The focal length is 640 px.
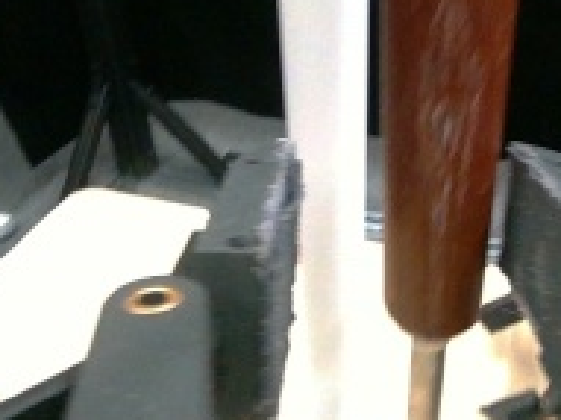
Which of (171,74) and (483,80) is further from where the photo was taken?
(171,74)

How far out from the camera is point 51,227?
2.039ft

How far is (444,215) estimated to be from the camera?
0.09m

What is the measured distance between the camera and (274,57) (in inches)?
58.71

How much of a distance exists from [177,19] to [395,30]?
1510 mm

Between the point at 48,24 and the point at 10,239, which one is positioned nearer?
the point at 48,24

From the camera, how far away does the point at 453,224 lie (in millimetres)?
89

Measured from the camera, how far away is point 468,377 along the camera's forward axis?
461 mm

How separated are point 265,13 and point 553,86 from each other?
645 mm

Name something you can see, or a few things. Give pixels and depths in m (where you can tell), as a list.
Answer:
- wooden handle (450, 54): 0.093 m
- white pole (318, 98)

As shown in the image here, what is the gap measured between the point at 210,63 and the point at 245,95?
0.12m

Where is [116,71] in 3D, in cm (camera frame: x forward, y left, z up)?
(155.0, 38.8, 33.3)

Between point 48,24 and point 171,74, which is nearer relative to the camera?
point 48,24

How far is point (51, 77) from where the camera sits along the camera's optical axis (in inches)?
60.44

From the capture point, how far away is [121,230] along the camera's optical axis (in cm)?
61.2

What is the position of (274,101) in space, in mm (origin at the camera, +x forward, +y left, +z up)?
(1582, 11, 272)

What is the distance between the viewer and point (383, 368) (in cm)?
47.6

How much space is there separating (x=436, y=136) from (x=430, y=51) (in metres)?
0.01
